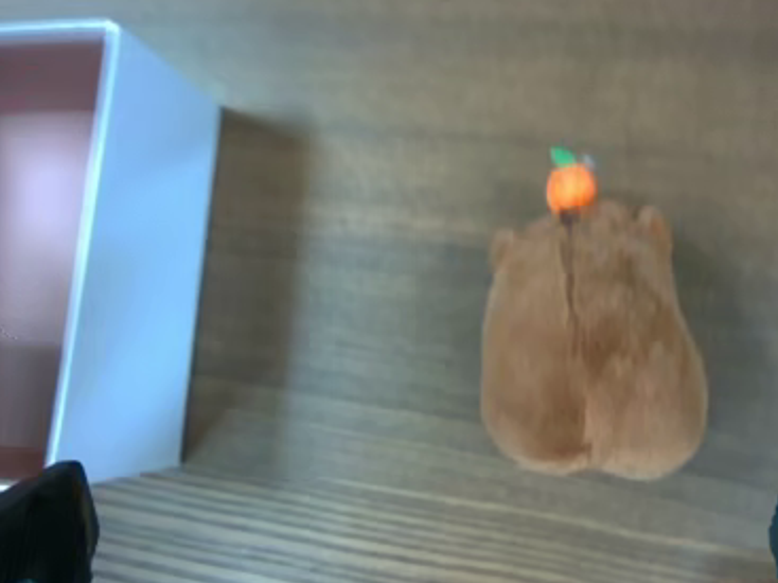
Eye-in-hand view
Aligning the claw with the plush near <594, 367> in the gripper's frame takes 5.2 centimetres to the right and 6.2 centimetres down.
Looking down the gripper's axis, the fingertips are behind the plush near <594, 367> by 12.2 centimetres.
